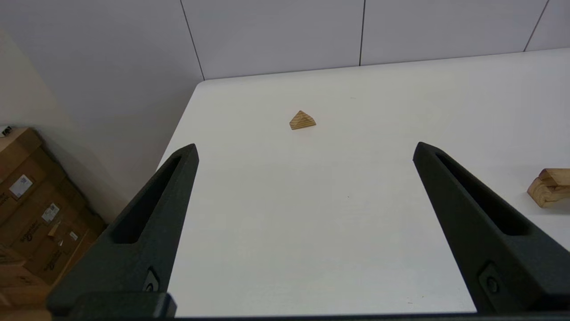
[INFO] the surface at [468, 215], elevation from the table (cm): 24.8
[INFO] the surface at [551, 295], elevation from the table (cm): 25.6
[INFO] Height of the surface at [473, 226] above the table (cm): 24.8
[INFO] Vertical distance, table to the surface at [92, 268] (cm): 26.2
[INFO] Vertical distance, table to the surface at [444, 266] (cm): 0.0
